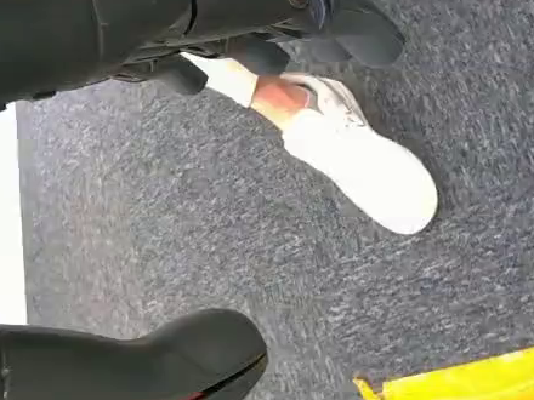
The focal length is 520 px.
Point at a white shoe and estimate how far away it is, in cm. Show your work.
Position in the image: (371, 166)
Edges: (305, 108), (424, 226)
Size in pixels = sqrt((424 - 305)^2 + (226 - 108)^2) = 168 px
Real size: about 21.0 cm
Depth = focal length * real size / size in pixels = 520 * 21.0 / 168 = 65.0 cm
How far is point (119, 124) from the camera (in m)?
1.22
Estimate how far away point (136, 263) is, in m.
1.12
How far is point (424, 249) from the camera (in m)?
0.66
